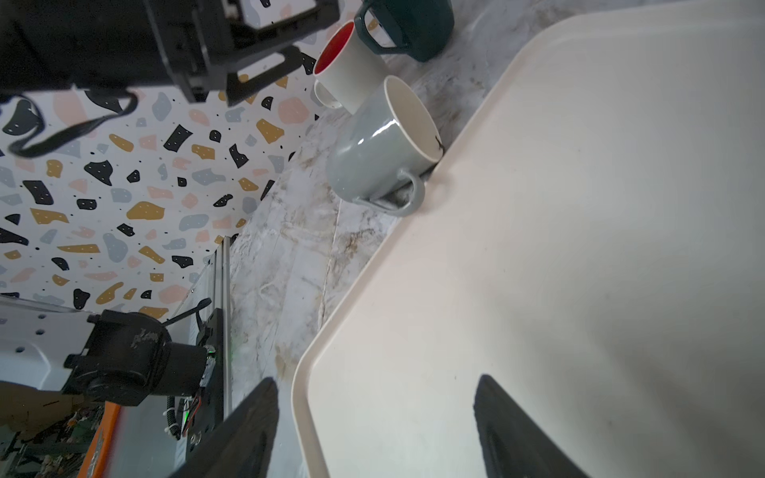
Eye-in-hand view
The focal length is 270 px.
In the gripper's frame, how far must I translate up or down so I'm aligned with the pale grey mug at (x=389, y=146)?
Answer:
up 0.051m
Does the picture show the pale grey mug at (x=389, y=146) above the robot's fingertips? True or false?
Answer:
true
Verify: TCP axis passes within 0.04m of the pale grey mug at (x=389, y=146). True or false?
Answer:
false
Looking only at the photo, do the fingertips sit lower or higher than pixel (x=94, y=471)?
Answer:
higher
